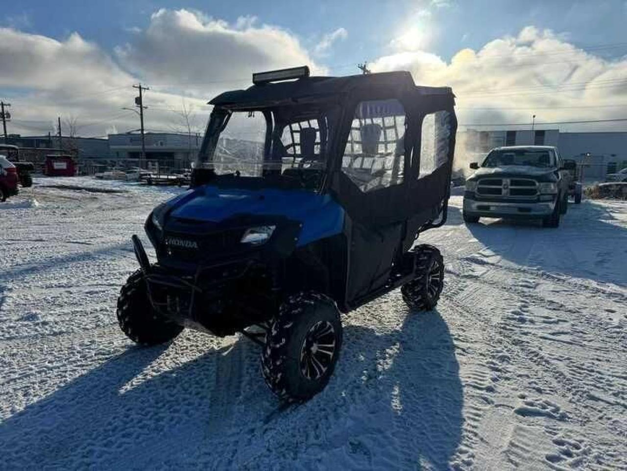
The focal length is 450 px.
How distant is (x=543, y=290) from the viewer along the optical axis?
5855 mm

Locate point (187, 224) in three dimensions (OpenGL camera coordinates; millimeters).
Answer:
(-924, 77, -3285)

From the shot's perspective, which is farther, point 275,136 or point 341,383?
point 275,136

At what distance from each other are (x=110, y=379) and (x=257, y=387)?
119 centimetres

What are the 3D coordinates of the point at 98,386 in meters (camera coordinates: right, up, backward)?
(-1.65, -1.16, -3.42)

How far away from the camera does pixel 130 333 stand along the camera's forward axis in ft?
12.7

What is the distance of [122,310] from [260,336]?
1207mm

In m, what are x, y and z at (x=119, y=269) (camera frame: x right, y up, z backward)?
(-2.92, -0.51, -6.72)

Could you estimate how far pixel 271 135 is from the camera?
14.0ft

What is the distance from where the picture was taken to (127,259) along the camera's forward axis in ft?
24.3

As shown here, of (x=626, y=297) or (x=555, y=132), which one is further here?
(x=555, y=132)

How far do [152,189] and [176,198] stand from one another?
20741 mm

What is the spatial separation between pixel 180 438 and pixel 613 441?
2.69 metres

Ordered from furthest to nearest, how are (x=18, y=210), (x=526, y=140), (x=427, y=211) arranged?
1. (x=526, y=140)
2. (x=18, y=210)
3. (x=427, y=211)

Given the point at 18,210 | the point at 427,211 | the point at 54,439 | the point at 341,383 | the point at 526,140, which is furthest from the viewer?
the point at 526,140

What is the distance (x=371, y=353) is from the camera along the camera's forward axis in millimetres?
3939

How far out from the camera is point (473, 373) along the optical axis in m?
3.60

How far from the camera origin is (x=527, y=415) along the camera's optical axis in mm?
3035

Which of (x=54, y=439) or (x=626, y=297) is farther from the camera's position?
(x=626, y=297)

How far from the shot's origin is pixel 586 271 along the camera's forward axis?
6.86 m

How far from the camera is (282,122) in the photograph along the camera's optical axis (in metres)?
4.23

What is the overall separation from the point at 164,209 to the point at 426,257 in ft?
9.16

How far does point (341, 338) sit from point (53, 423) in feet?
6.67
